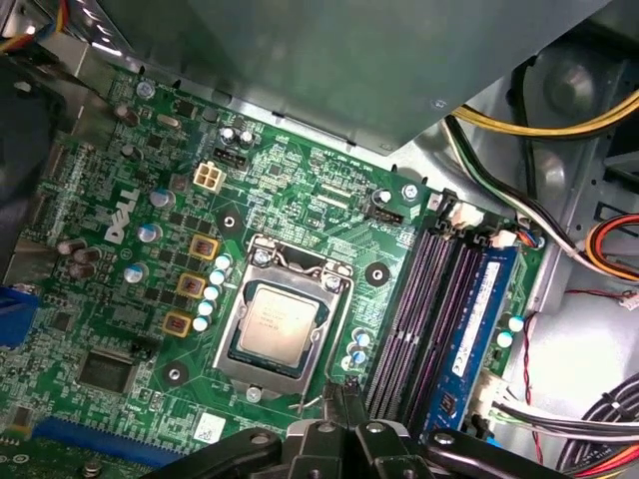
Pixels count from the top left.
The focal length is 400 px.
[request] depth of the cpu at pixel (278,317)
Report lengths in inches. Leave out the unit.
[reply] 7.2
[request] I'd like to know the distance between the green circuit board at pixel (301,180) and the cpu at pixel (278,317). Report lengths in inches. Leave out the unit.
[reply] 2.6
[request] What's the straight distance from the point at (333,166) over to the point at (599,41), in inches? Leave out the unit.
[reply] 6.4
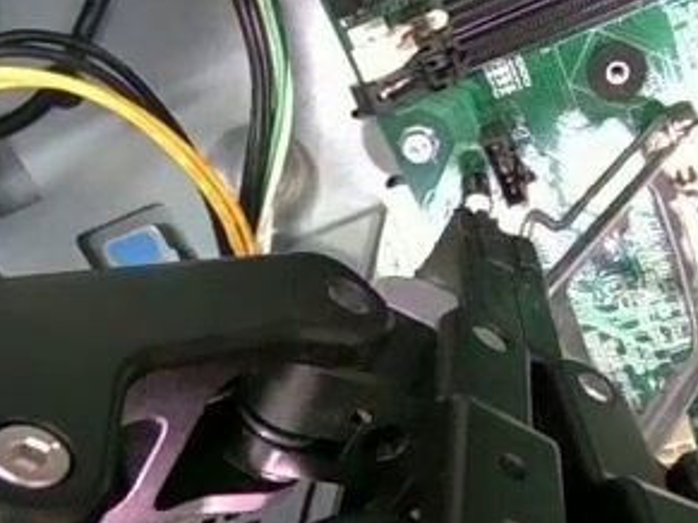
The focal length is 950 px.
[request] depth of the point at (480,104)
Report lengths in inches. Leave out the unit.
[reply] 7.9
[request] I'd like to know the distance between the point at (89,346) and the point at (341,147). Report lengths in inches. Leave out the unit.
[reply] 5.4
[request] What's the straight distance from the point at (480,104) over to the point at (77,421), in inches? Leave out the unit.
[reply] 5.5
